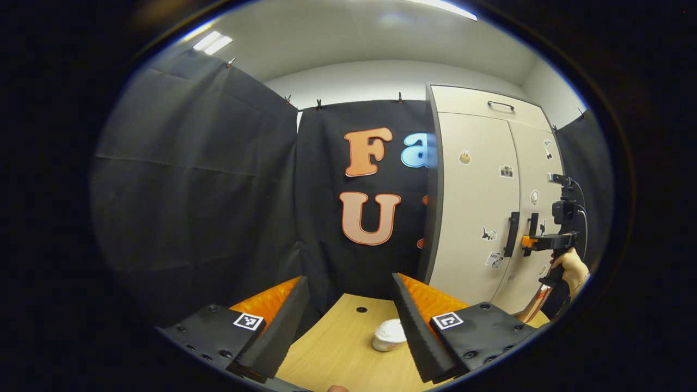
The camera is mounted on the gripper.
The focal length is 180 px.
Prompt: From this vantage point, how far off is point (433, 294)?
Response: 10.0 cm or so.

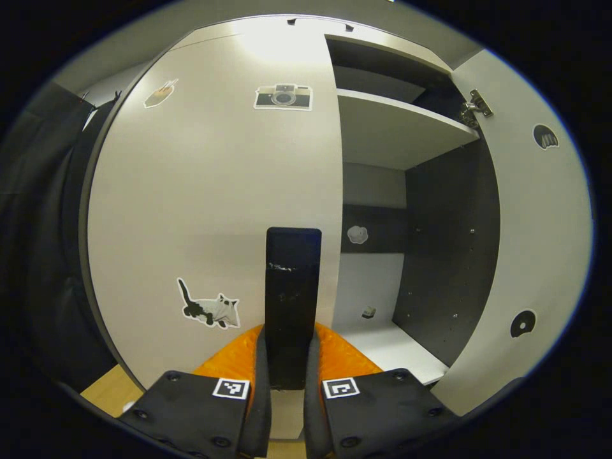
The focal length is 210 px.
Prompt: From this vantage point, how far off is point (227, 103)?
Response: 12.4 cm or so.

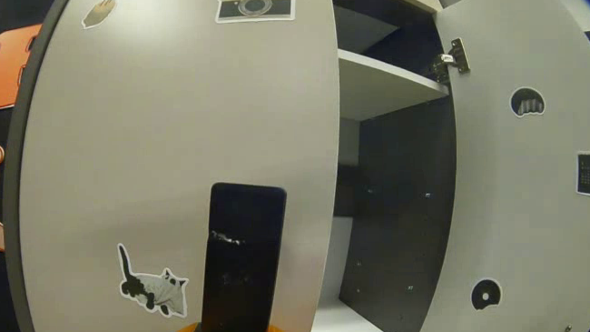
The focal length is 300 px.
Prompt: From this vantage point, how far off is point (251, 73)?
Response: 9.4 cm or so.

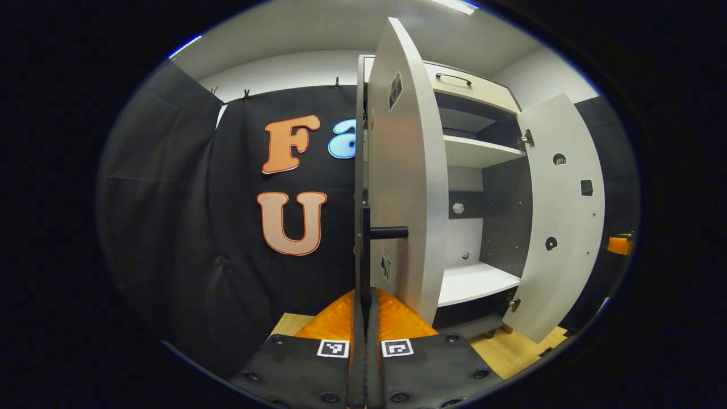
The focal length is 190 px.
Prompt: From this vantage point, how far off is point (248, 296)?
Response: 30.7 cm or so.

